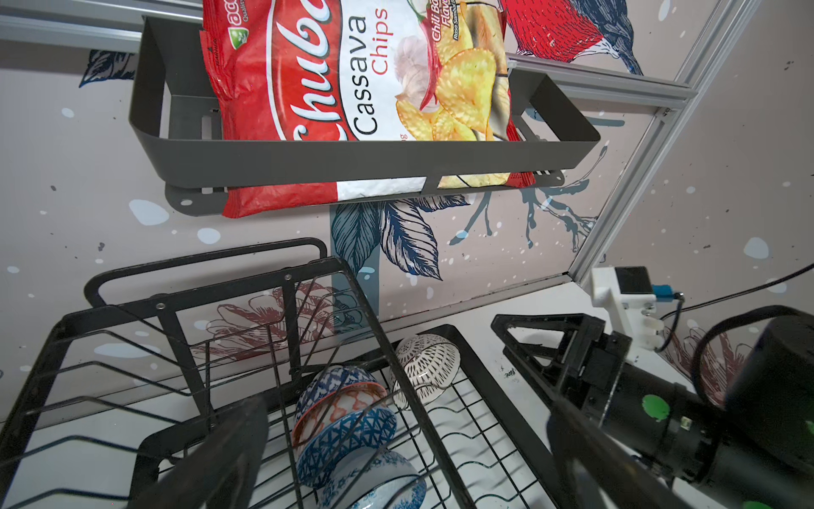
As seen in the photo, from the salmon-patterned bowl located at column 348, row 403 the gripper is off to the right.
camera-frame move from the blue-white floral bowl located at column 378, row 482 to the blue geometric bowl located at column 352, row 436: 30 millimetres left, 16 millimetres up and 37 millimetres forward
Toward the blue-white floral bowl located at column 378, row 482, the salmon-patterned bowl located at column 348, row 403 must move in the image in this vertical direction: down.
